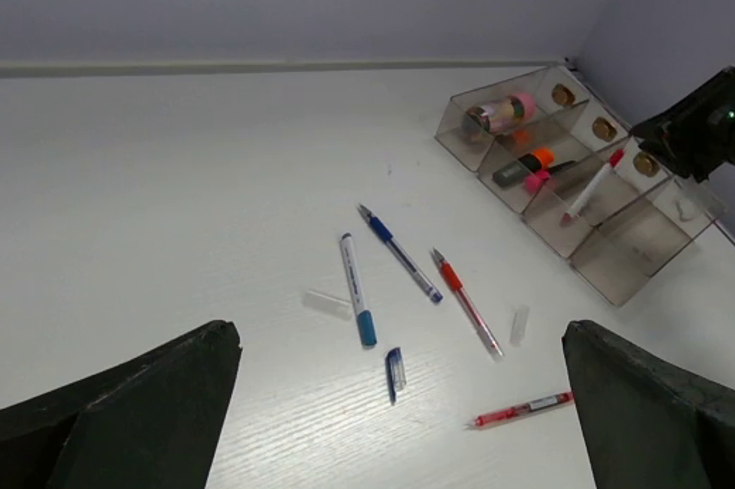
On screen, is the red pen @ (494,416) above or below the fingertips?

Below

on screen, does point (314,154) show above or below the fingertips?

Above

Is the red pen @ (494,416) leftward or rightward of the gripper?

Right

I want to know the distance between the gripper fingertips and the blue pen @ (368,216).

429 millimeters

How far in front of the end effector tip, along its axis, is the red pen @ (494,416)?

117 millimeters

